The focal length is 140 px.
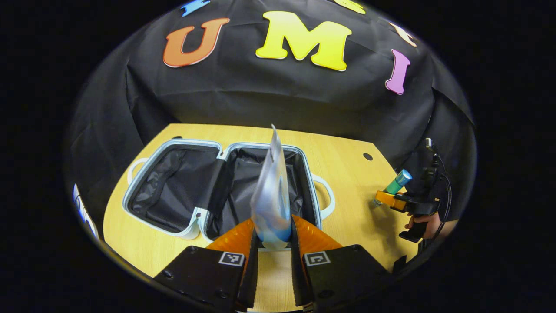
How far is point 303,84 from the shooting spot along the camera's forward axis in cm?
46.4

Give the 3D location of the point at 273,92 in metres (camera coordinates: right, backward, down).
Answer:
(-0.017, -0.488, -0.294)

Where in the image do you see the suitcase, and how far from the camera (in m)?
(173, 195), 0.235 m

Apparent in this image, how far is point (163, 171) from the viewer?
280mm

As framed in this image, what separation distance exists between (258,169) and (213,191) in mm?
167

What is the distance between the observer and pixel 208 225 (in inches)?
7.45

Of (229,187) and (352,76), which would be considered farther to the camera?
(352,76)

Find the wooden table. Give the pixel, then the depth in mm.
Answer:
(348, 152), 559 mm

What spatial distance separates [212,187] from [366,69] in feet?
2.40

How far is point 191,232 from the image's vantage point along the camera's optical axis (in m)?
0.18

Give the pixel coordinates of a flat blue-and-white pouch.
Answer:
(271, 191)

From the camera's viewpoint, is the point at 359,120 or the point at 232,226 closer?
the point at 232,226

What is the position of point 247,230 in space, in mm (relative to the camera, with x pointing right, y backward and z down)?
(-26, -104, 73)

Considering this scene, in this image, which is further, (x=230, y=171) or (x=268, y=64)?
(x=268, y=64)

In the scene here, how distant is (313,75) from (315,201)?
0.50 m

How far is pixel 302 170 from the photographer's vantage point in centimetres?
36.3

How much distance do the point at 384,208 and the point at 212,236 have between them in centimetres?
49.8

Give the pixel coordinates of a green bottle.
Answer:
(397, 181)

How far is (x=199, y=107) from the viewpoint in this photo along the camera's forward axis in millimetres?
512

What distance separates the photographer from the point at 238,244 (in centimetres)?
8.1

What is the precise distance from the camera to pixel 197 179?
0.29 meters
